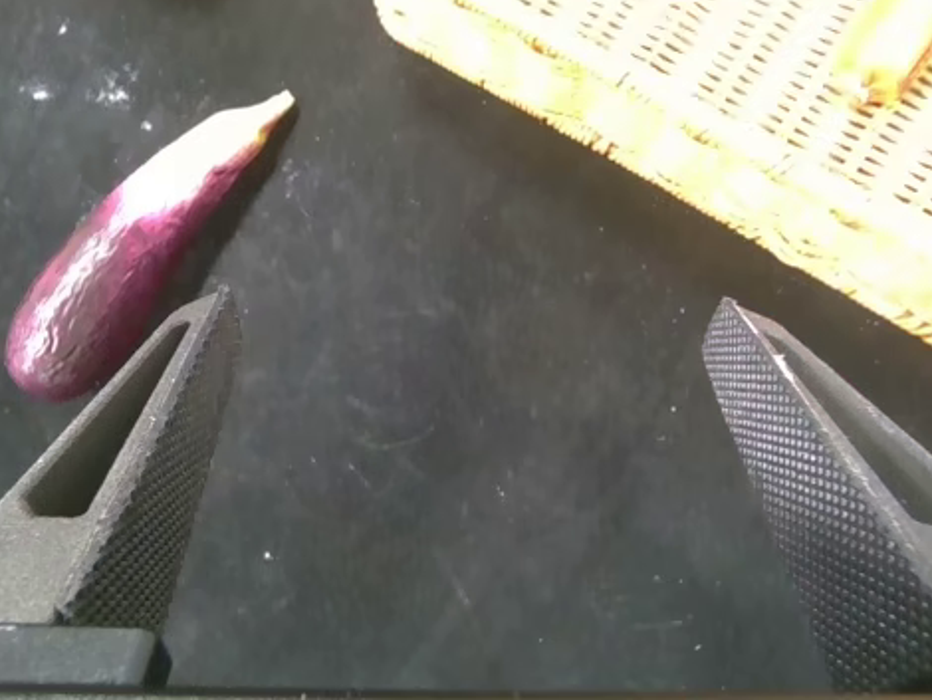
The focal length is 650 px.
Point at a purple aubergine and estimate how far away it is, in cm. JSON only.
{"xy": [82, 320], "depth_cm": 27.2}
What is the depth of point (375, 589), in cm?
27.2
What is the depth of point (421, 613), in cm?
26.8
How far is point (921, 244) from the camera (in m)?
0.18
